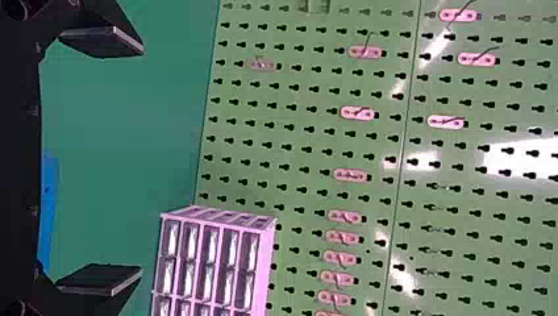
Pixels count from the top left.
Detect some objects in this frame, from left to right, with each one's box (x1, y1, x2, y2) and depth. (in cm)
blue plastic part: [38, 155, 59, 273]; 22.4 cm
pink storage rack: [151, 205, 276, 316]; 56.4 cm
green metal pegboard: [196, 0, 558, 316]; 66.6 cm
pink pegboard hook: [247, 57, 276, 72]; 72.1 cm
pink pegboard hook: [317, 290, 353, 307]; 68.4 cm
pink pegboard hook: [320, 271, 355, 288]; 68.0 cm
pink pegboard hook: [324, 250, 358, 267]; 68.0 cm
pink pegboard hook: [325, 230, 361, 245]; 68.6 cm
pink pegboard hook: [328, 209, 365, 224]; 68.7 cm
pink pegboard hook: [334, 169, 368, 183]; 68.6 cm
pink pegboard hook: [341, 105, 375, 121]; 68.1 cm
pink pegboard hook: [347, 46, 383, 59]; 69.0 cm
pink pegboard hook: [428, 115, 465, 130]; 64.9 cm
pink pegboard hook: [440, 9, 482, 22]; 65.8 cm
pink pegboard hook: [458, 53, 496, 67]; 64.3 cm

